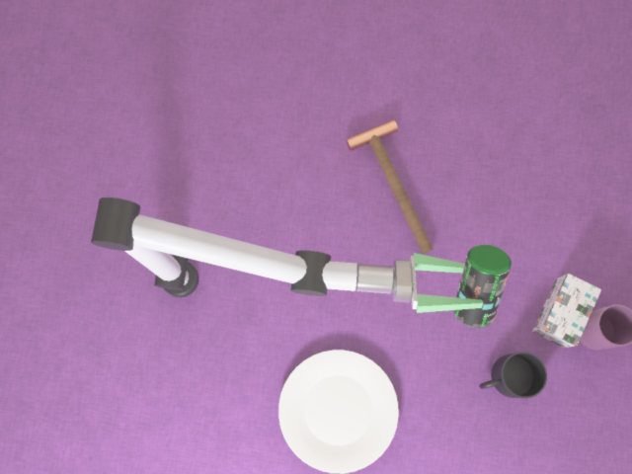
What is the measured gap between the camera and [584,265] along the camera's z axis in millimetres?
1422

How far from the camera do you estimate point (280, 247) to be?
143.4 cm

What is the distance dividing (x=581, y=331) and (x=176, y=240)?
80.3cm

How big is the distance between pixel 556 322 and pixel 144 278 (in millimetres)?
820

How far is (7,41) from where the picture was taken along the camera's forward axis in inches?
60.68

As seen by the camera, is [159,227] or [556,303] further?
[556,303]

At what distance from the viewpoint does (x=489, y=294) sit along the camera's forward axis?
1.036 meters

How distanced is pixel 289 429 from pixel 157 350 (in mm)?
308

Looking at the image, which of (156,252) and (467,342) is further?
(467,342)

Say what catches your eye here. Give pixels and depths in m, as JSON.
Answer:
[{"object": "plate", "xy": [338, 411], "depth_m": 1.358}, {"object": "can", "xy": [483, 283], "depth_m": 1.024}]

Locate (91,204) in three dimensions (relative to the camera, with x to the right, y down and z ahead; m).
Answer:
(-0.473, -0.068, 1.457)

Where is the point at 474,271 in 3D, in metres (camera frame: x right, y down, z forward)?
(0.234, 0.050, 1.021)

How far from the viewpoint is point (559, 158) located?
57.96 inches

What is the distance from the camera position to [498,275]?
1012 mm

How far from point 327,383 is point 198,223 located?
16.62 inches

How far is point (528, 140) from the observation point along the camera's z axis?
4.861ft

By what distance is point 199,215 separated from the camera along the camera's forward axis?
145.1 centimetres
